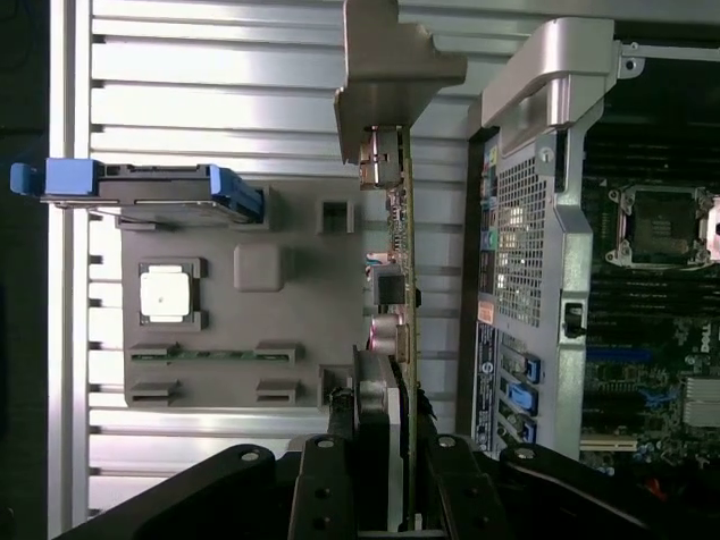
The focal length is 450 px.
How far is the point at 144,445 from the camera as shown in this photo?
0.417 m

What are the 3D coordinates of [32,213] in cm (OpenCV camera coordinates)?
(-95.3, -16.4, 128.6)

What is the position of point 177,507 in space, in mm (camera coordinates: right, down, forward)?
(-34, 44, 81)

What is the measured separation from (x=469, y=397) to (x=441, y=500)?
342 mm

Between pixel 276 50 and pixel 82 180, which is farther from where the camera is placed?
pixel 276 50

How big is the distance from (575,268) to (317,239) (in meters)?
0.227

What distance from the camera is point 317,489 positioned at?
0.278ft

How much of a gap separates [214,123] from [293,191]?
0.097m

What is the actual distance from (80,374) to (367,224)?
0.302 m

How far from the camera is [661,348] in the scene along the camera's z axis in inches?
16.03

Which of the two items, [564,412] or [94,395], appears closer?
[564,412]

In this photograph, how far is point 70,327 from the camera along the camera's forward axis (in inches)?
16.22

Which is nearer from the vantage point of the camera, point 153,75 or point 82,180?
point 82,180

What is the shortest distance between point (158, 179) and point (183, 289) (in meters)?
0.156

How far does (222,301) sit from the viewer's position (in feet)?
1.335

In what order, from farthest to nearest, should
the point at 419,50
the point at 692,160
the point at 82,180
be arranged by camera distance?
the point at 692,160, the point at 82,180, the point at 419,50

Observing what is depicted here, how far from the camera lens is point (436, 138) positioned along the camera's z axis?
1.358 ft

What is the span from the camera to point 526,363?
0.291 m

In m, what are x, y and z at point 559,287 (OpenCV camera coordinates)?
(0.113, 0.010, 0.253)

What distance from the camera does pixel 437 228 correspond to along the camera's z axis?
417 millimetres

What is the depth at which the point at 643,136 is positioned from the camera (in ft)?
1.309

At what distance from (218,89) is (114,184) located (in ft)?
0.634

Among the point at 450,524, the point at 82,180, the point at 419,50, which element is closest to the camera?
the point at 450,524
